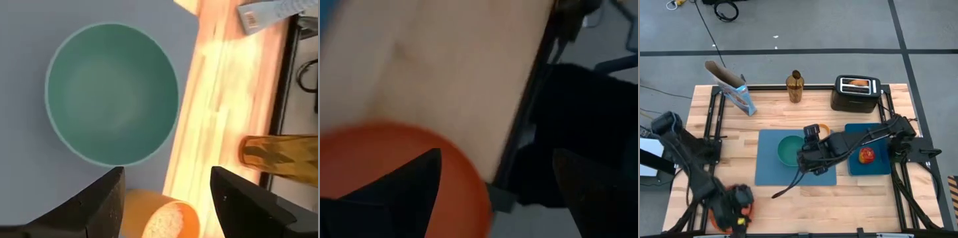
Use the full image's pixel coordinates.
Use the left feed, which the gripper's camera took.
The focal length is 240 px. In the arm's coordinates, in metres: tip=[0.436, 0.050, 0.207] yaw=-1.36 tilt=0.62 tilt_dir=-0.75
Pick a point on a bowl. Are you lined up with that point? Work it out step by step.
Bowl: at (110, 93)
Where the gripper would land if lowered vertically: (81, 148)
Offset right in the picture ≈ 0.053 m
Offset up in the picture ≈ 0.067 m
Picture right, in the arm's axes = (cos(yaw), sin(yaw)) = (cos(-1.36), sin(-1.36)) = (0.209, -0.978)
Picture up, in the arm's axes = (-sin(yaw), cos(yaw)) = (0.978, 0.209)
Move = offset right × picture right + offset up × picture up = 0.053 × (0.209, -0.978) + 0.067 × (0.978, 0.209) = (0.077, -0.038) m
Goal = tip + move = (0.436, 0.050) + (0.077, -0.038) = (0.513, 0.012) m
Length of the move = √(0.077² + (-0.038)²) = 0.086 m
Lined up (within 0.02 m)? 0.086 ≥ 0.02, so no
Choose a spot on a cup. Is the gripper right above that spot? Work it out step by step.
Cup: at (161, 220)
Where the gripper would land if lowered vertically: (81, 148)
Offset right in the picture ≈ 0.086 m
Offset up in the picture ≈ -0.085 m
Picture right, in the arm's axes = (cos(yaw), sin(yaw)) = (cos(-1.36), sin(-1.36)) = (0.209, -0.978)
Picture up, in the arm's axes = (-sin(yaw), cos(yaw)) = (0.978, 0.209)
Move = offset right × picture right + offset up × picture up = 0.086 × (0.209, -0.978) + (-0.085) × (0.978, 0.209) = (-0.065, -0.102) m
Goal = tip + move = (0.436, 0.050) + (-0.065, -0.102) = (0.371, -0.052) m
Length of the move = √((-0.065)² + (-0.102)²) = 0.121 m
Lined up (within 0.02 m)? 0.121 ≥ 0.02, so no
